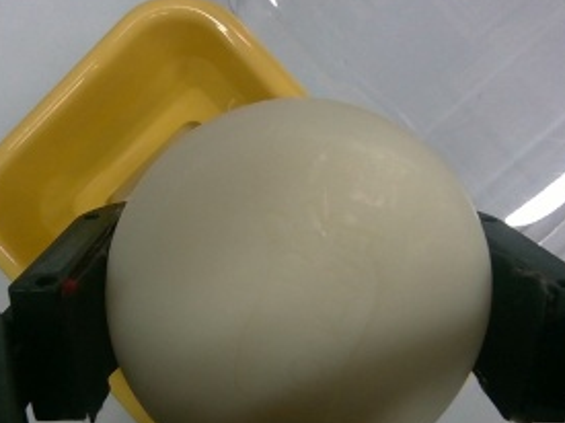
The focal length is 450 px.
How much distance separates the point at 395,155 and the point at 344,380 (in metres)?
0.04

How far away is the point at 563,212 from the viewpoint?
152mm

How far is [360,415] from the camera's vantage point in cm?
7.2

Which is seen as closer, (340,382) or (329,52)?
(340,382)

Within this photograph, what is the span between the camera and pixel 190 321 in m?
0.07

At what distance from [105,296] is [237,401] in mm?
28

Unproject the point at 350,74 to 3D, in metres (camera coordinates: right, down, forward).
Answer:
(0.022, -0.045, 0.151)

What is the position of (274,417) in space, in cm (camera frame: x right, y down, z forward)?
(-0.1, 3.3, 7.1)

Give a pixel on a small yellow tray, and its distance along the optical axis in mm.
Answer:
[93,148], 135 mm

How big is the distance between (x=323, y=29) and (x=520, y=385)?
119 mm

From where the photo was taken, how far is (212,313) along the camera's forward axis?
0.225 feet

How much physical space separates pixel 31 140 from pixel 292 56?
0.281ft

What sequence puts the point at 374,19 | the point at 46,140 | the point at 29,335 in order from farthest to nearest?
1. the point at 374,19
2. the point at 46,140
3. the point at 29,335

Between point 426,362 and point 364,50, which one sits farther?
point 364,50

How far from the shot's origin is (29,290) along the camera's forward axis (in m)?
0.06

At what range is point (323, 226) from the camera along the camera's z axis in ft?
0.22

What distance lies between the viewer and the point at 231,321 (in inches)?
2.69

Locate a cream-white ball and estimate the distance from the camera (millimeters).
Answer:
(300, 282), 68 millimeters

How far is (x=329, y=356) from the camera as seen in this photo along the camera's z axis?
0.07m
